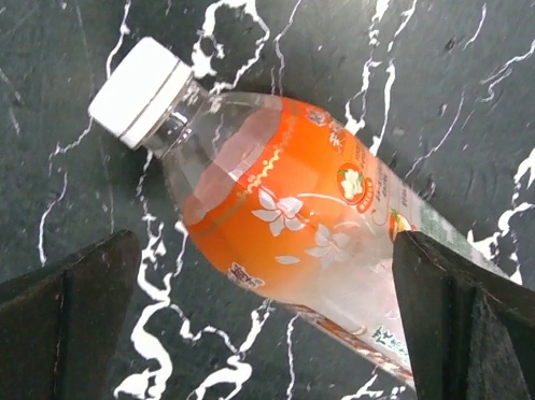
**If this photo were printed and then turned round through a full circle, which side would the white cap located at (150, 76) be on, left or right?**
Left

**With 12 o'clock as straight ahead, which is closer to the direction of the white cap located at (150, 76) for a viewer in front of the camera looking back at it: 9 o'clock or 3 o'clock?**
3 o'clock

